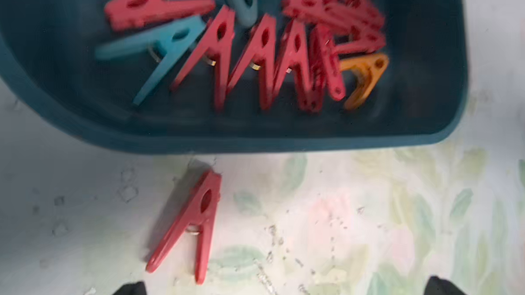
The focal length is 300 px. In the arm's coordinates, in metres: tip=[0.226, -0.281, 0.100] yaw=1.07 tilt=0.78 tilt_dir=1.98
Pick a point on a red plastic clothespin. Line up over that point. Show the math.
Red plastic clothespin: pixel (198, 212)
Going straight down, the gripper lands at: (211, 229)
Gap right in the image ≈ -0.008 m
Gap up in the image ≈ 0.010 m
Image right, in the arm's axes = (cos(yaw), sin(yaw)) = (cos(1.07), sin(1.07)) = (0.480, 0.877)
Image up, in the arm's axes = (-sin(yaw), cos(yaw)) = (-0.877, 0.480)
Move = gap right · image right + gap up · image up = -0.008 · (0.480, 0.877) + 0.010 · (-0.877, 0.480) = (-0.013, -0.002) m
Goal = tip + move = (0.226, -0.281) + (-0.013, -0.002) = (0.213, -0.283) m
Length of the move = √((-0.013)² + (-0.002)²) = 0.013 m
Lined up before moving (within 0.02 m)? 0.013 < 0.02, so yes
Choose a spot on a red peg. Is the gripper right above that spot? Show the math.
Red peg: pixel (216, 42)
Going straight down, the gripper lands at: (211, 229)
Gap right in the image ≈ -0.001 m
Gap up in the image ≈ 0.098 m
Image right, in the arm's axes = (cos(yaw), sin(yaw)) = (cos(1.07), sin(1.07)) = (0.480, 0.877)
Image up, in the arm's axes = (-sin(yaw), cos(yaw)) = (-0.877, 0.480)
Move = gap right · image right + gap up · image up = -0.001 · (0.480, 0.877) + 0.098 · (-0.877, 0.480) = (-0.086, 0.046) m
Goal = tip + move = (0.226, -0.281) + (-0.086, 0.046) = (0.140, -0.235) m
Length of the move = √((-0.086)² + 0.046²) = 0.098 m
Lined up (within 0.02 m)? 0.098 ≥ 0.02, so no
